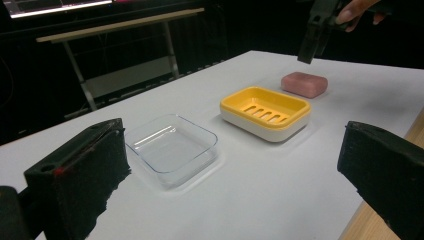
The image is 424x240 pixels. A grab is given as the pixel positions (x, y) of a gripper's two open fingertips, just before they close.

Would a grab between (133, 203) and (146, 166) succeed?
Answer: No

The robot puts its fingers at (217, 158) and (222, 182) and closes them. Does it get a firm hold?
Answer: No

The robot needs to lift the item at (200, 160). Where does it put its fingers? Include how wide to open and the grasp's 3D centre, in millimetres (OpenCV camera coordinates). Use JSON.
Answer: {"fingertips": [[182, 196], [184, 160]], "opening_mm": 61, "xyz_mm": [-36, 71, 270]}

